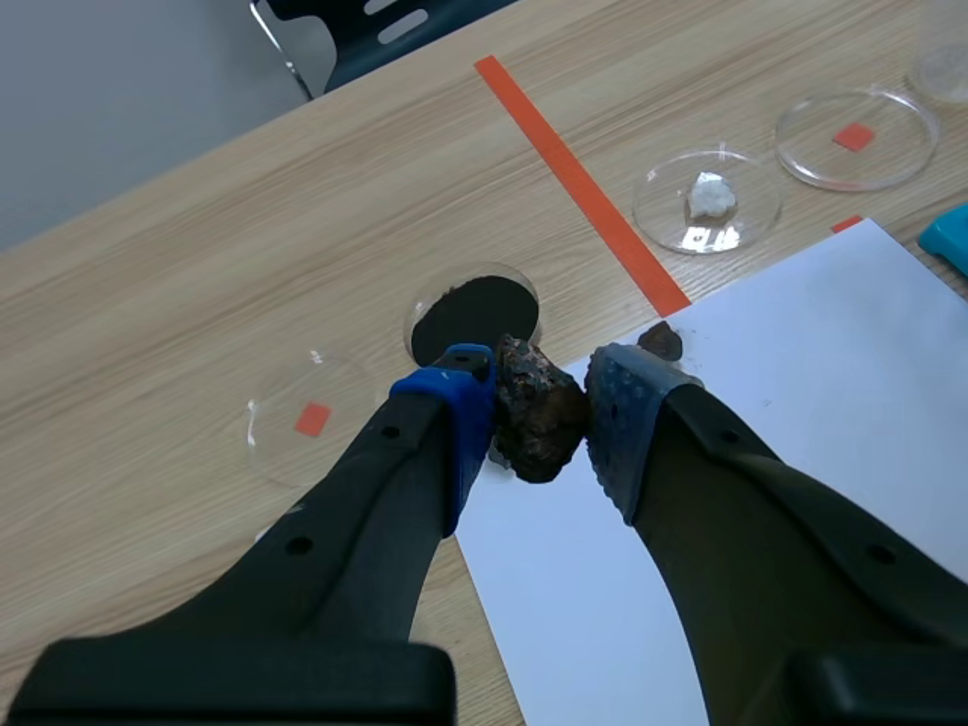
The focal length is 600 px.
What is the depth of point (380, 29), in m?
1.110
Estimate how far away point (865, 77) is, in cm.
40.1
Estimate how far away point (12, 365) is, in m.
0.466
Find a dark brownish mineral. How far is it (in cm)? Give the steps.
Pixel: (537, 419)
Edge pixels: (496, 408), (590, 412)
Size in the image = sqrt((590 - 496)^2 + (412 - 408)^2) = 94 px
Physical size ≈ 2.2 cm
Depth = focal length * physical size / size in the image = 600 * 2.2 / 94 = 14.0 cm
